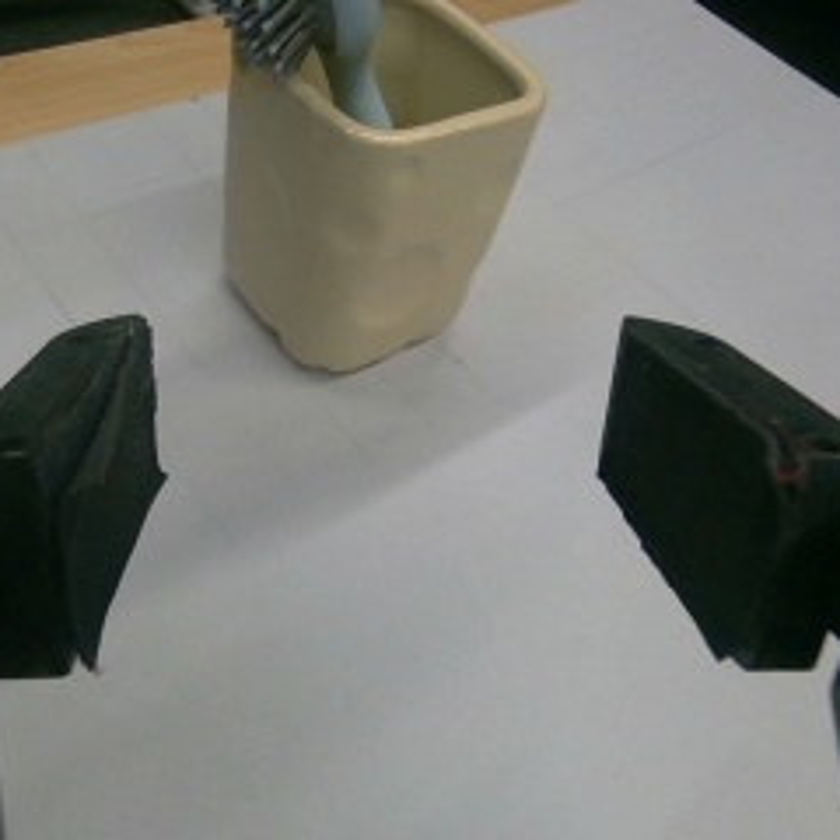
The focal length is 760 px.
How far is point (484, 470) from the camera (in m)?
0.283
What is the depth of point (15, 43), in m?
1.576
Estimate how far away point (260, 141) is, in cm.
24.0
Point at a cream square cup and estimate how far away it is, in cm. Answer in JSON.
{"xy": [365, 208], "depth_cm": 22.3}
